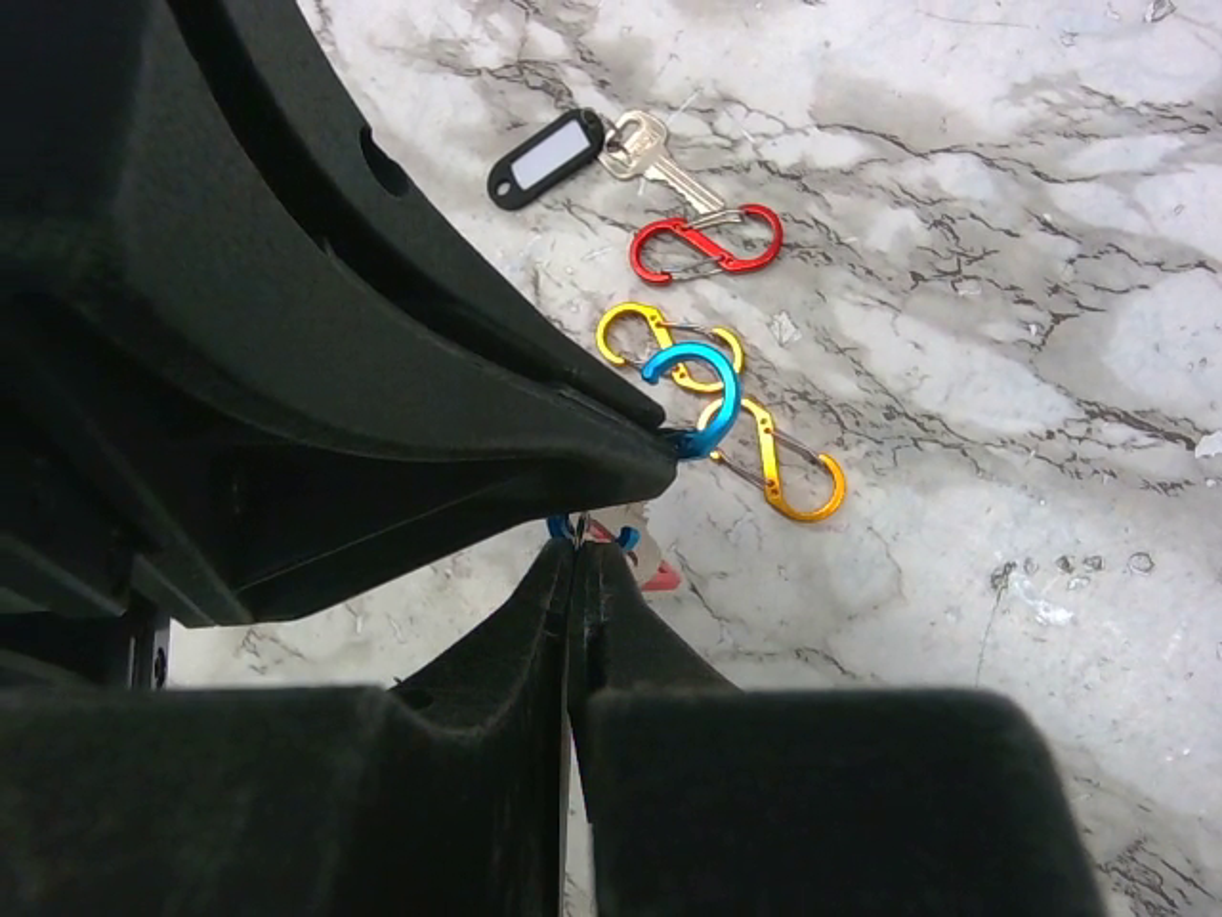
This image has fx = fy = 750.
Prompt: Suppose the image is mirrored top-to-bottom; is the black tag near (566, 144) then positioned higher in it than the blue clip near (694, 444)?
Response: no

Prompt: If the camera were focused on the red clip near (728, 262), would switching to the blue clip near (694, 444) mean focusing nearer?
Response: yes

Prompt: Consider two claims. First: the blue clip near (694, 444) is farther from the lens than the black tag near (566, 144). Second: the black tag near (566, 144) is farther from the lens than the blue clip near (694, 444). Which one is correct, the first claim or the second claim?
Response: the second claim

